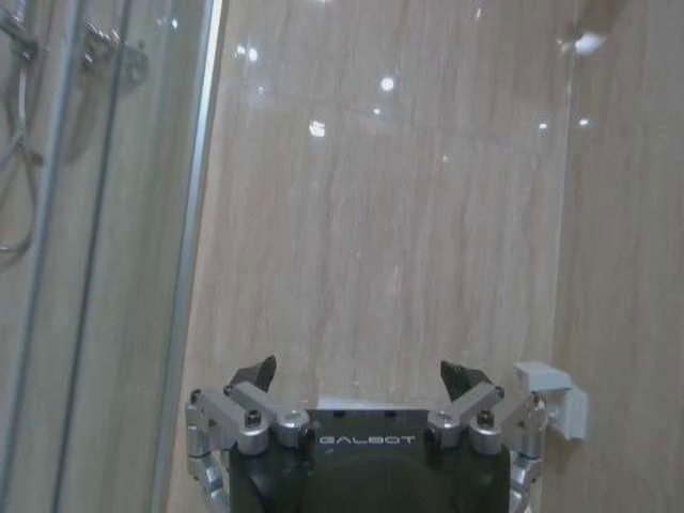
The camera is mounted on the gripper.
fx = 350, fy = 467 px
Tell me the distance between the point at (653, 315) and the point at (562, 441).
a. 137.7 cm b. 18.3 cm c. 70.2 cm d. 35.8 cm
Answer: d.
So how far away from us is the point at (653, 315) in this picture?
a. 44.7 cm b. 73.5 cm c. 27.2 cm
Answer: b.
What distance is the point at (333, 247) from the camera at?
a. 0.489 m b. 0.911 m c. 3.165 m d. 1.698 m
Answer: b.
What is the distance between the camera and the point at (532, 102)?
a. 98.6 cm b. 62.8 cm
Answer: a.
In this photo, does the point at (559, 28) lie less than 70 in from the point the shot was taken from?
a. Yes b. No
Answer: a.
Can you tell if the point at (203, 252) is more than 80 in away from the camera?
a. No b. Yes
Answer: a.
